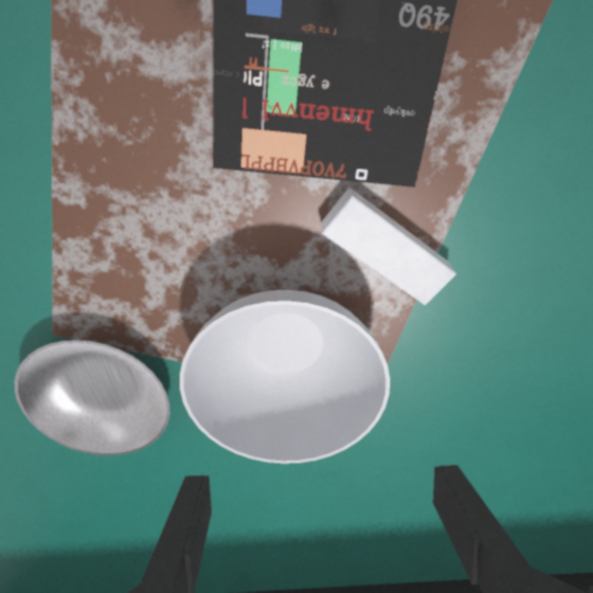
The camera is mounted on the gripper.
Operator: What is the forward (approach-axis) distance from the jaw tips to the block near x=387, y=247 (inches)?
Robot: 9.3 inches
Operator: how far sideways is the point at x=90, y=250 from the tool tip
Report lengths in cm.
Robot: left by 18.1 centimeters
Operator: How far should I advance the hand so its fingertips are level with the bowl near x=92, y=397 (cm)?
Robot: 31.8 centimeters
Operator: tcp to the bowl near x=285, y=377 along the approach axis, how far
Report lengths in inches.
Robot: 11.9 inches
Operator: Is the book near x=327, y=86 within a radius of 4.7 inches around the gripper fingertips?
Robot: nope
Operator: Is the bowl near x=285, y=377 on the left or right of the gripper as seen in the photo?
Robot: left
